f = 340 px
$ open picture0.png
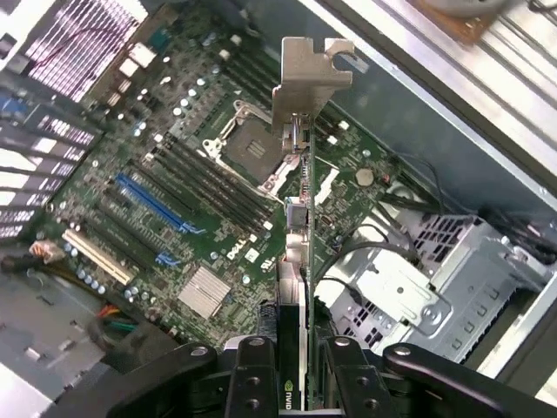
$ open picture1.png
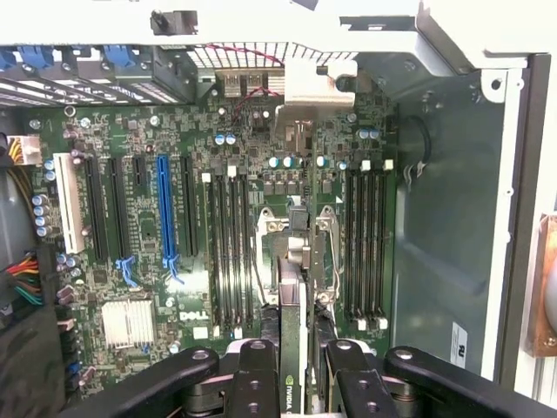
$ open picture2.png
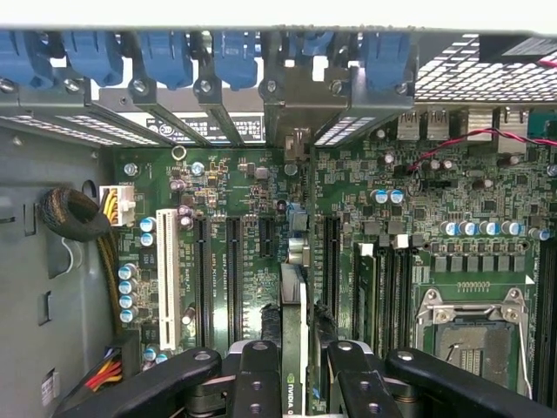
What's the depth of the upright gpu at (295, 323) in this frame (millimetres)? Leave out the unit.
139
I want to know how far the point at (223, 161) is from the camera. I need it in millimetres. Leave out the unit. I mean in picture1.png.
300
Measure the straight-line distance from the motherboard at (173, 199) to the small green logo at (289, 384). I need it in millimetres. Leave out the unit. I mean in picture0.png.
283
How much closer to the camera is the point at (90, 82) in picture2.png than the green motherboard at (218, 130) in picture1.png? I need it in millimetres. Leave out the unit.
191
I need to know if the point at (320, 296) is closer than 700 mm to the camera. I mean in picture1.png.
yes
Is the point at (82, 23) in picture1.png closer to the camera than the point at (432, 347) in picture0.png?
yes
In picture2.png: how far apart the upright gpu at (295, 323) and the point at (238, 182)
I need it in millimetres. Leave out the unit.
105
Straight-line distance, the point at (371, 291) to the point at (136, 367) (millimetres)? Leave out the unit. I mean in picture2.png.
151
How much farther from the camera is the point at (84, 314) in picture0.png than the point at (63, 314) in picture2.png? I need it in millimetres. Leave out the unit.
165
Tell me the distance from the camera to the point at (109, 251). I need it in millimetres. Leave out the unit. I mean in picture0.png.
376
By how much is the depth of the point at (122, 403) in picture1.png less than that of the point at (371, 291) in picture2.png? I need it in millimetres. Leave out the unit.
124
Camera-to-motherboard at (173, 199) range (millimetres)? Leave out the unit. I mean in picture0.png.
375
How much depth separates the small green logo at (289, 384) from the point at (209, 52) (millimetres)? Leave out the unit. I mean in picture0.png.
245
